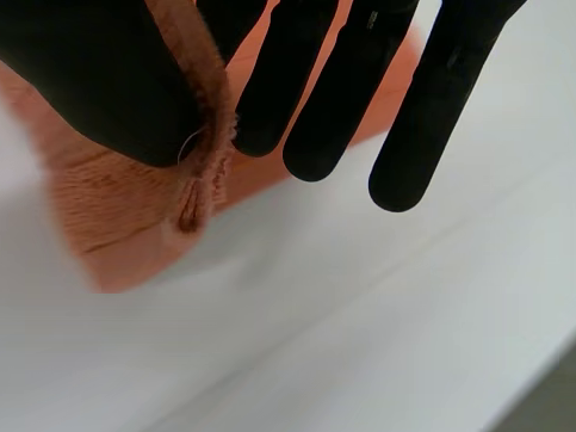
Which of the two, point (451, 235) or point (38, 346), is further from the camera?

point (451, 235)

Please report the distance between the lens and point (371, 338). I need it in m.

approx. 0.290 meters

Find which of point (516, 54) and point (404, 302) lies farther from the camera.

point (516, 54)

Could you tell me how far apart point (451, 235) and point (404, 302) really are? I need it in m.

approx. 0.063 meters

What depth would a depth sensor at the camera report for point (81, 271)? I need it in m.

approx. 0.212 meters

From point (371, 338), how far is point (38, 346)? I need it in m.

approx. 0.183 meters

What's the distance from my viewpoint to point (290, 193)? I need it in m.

approx. 0.273 meters

